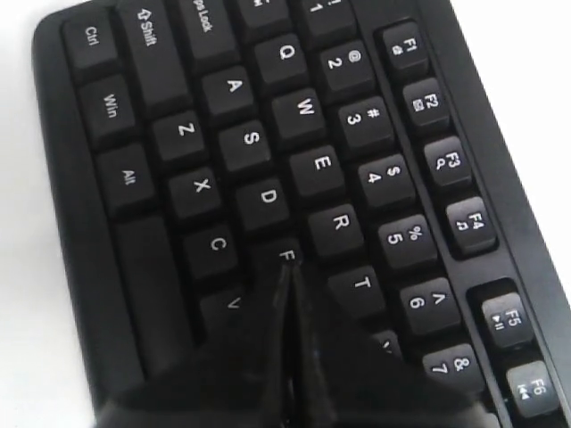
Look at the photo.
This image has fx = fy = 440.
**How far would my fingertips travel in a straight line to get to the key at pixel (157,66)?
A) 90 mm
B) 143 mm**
A

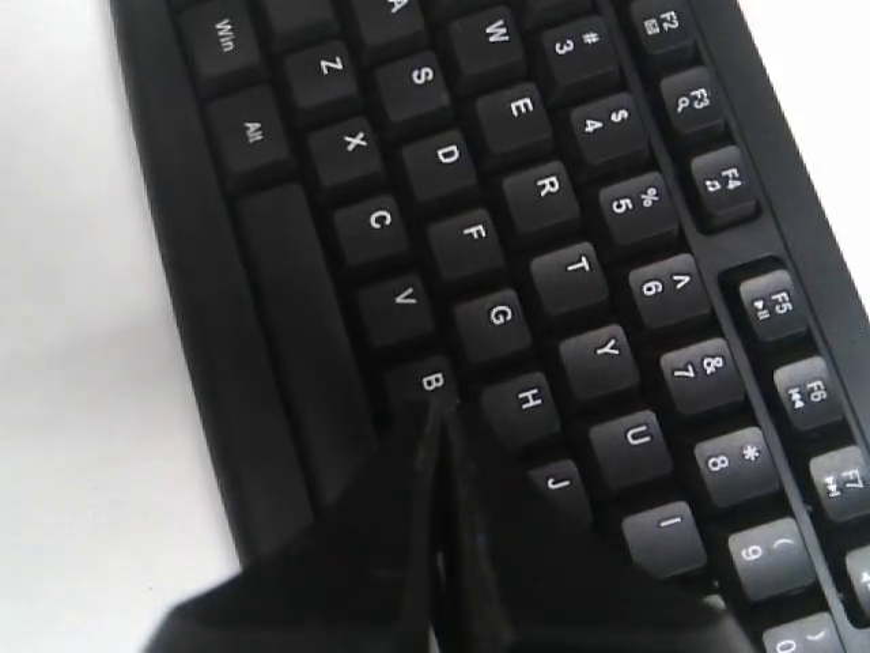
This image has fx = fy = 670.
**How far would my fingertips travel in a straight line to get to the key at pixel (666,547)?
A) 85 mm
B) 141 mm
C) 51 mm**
C

